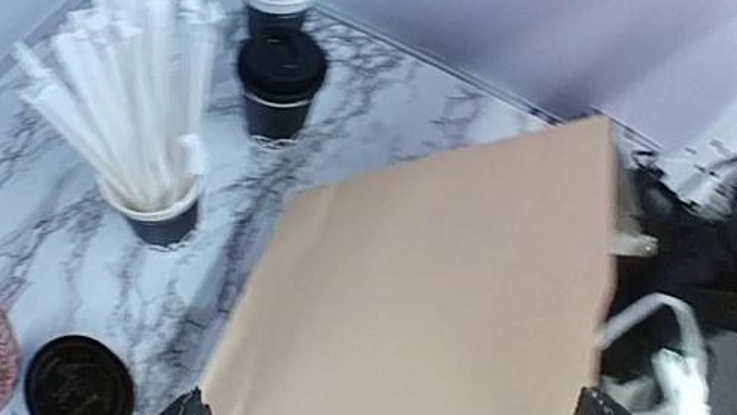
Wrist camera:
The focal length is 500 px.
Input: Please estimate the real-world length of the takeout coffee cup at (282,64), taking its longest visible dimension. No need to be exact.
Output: 11 cm
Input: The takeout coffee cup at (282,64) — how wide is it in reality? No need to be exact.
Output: 7 cm
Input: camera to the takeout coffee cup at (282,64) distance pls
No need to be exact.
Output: 44 cm
